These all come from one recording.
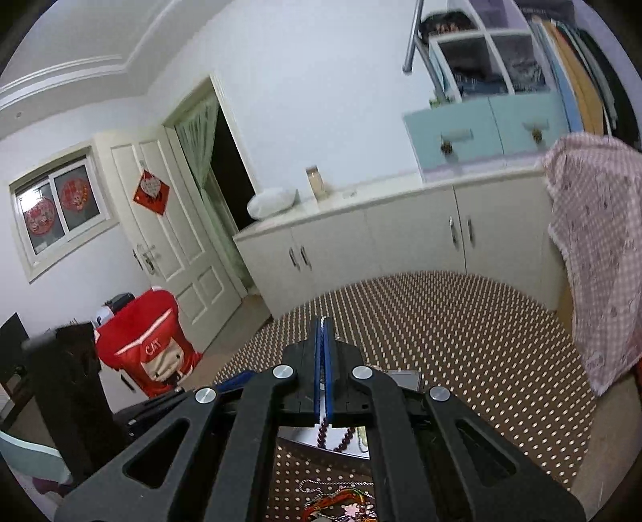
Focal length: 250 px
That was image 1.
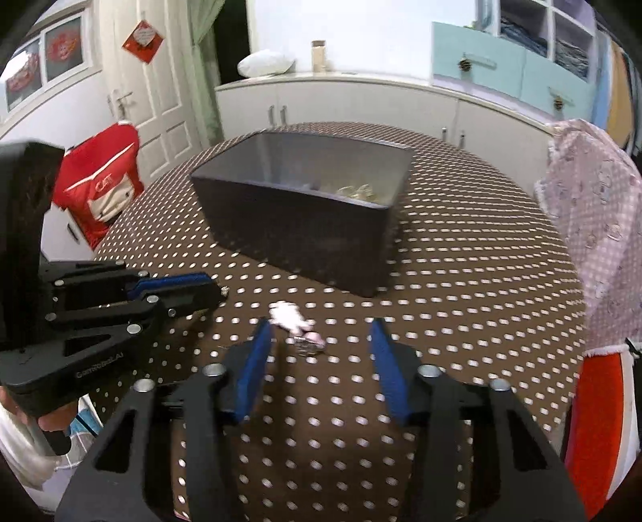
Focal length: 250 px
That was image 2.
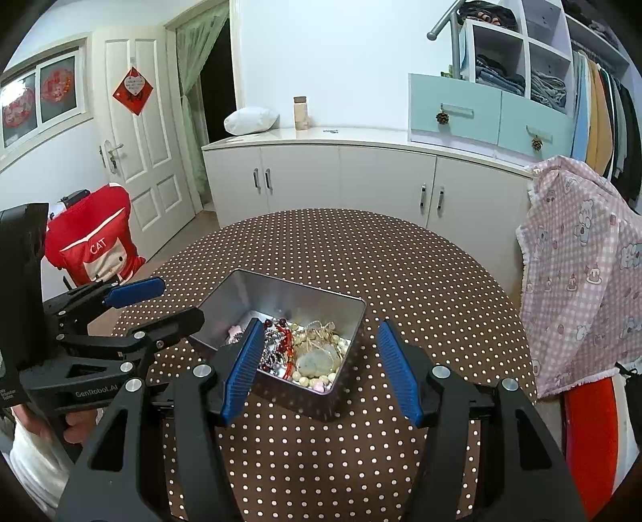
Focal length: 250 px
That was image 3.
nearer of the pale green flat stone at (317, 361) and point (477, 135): pale green flat stone at (317, 361)
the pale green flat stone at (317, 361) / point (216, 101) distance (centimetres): 244.8
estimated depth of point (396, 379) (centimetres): 8.4
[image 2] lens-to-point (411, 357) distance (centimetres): 8.1
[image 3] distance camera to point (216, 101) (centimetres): 180.9
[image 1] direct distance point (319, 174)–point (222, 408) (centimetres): 150.2
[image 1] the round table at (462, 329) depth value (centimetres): 30.2
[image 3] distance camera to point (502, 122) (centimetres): 63.8
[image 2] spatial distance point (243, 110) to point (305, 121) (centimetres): 35.0
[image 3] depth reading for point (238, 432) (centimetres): 17.1
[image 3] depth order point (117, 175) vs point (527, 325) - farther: point (117, 175)
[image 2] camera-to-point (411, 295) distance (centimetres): 15.4
